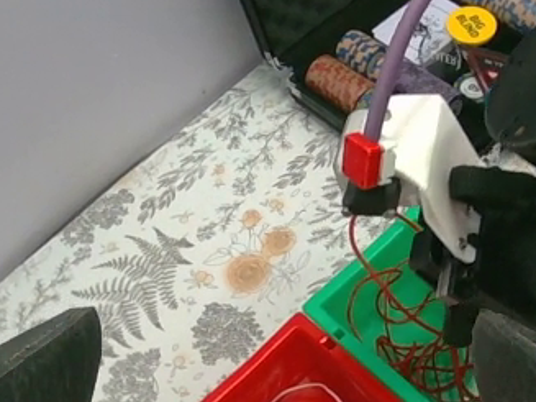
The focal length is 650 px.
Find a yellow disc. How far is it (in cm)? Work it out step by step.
Position in the image: (471, 23)
Edges: (448, 26), (497, 26)
Span in the image = 497 − 448 = 49 px
Real span ≈ 4.8 cm
Depth = focal length × real span ÷ span in the image = 650 × 4.8 ÷ 49 = 63.7 cm
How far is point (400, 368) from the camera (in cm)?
49.7
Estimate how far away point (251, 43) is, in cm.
69.4
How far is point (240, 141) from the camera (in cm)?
65.4
